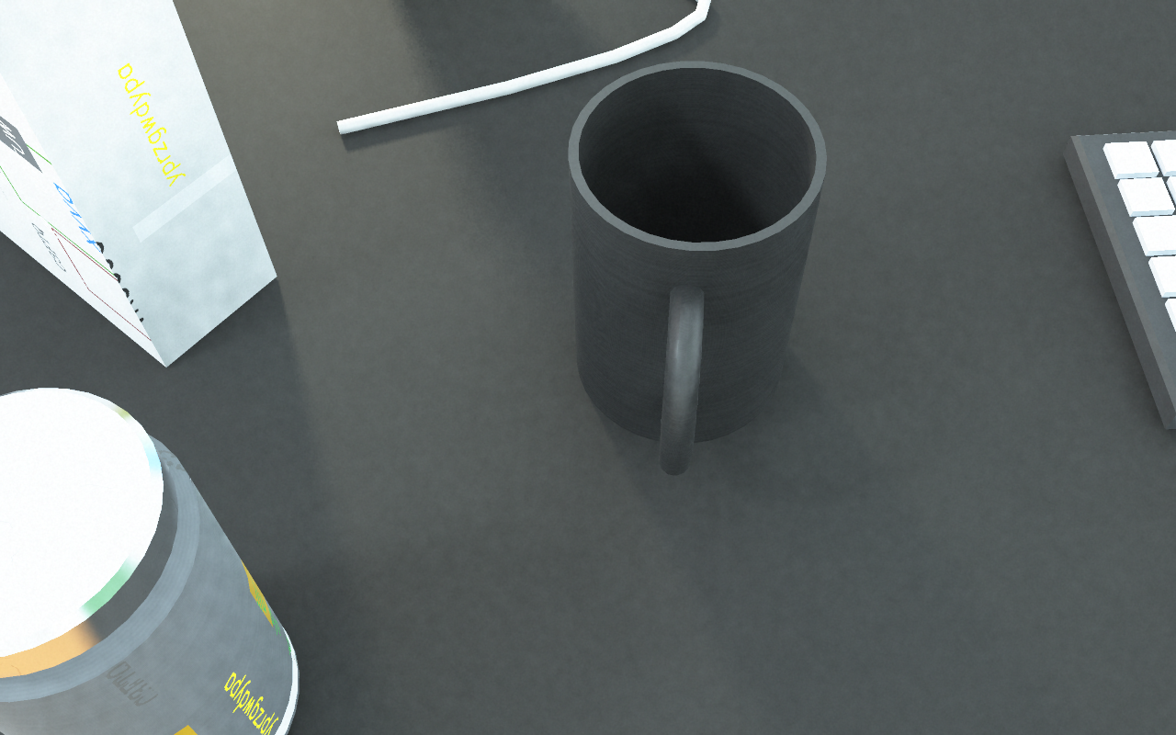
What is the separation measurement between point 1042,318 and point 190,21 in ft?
1.270

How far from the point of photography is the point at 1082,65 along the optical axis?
515mm

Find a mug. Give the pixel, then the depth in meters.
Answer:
(692, 187), 0.411 meters

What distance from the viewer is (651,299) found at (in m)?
0.350

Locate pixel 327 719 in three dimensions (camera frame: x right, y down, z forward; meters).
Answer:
(-0.079, 0.108, 0.364)

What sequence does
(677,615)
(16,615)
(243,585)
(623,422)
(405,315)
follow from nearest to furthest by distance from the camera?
(16,615)
(243,585)
(677,615)
(623,422)
(405,315)

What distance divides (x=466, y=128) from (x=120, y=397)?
0.176 meters

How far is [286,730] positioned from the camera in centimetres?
35.4

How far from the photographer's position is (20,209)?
16.48 inches

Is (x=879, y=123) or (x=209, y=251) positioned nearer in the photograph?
(x=209, y=251)

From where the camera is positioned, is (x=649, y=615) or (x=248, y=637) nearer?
(x=248, y=637)

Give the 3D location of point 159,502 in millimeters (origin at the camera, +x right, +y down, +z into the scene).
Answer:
(-93, 29, 259)

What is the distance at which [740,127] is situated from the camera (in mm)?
381

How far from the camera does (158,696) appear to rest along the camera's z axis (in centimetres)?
28.0

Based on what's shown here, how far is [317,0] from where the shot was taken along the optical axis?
546 mm

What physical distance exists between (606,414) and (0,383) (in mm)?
221

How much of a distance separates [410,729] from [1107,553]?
23.1 cm

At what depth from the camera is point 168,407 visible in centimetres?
42.7
